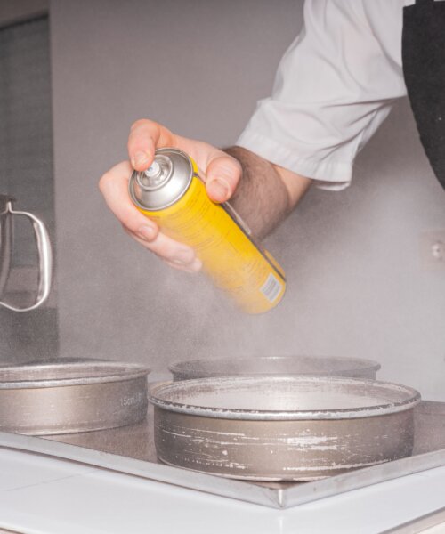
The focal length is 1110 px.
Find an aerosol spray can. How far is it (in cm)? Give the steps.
Position in the image: (207, 230)
Edges: (150, 167), (275, 304)
Apparent span = sqrt((275 - 150)**2 + (304 - 167)**2) = 185 px
True span ~ 17.8 cm
Depth = focal length * true span / apparent span = 1110 * 17.8 / 185 = 106.8 cm
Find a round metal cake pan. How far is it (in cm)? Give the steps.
Position in the image: (282, 424)
Edges: (157, 427), (413, 424)
Apparent span = sqrt((413 - 157)**2 + (427 - 424)**2) = 256 px
True span ~ 19.2 cm
Depth = focal length * true span / apparent span = 1110 * 19.2 / 256 = 83.2 cm
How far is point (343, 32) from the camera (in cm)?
136.5
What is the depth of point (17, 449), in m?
0.941
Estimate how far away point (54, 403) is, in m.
0.950
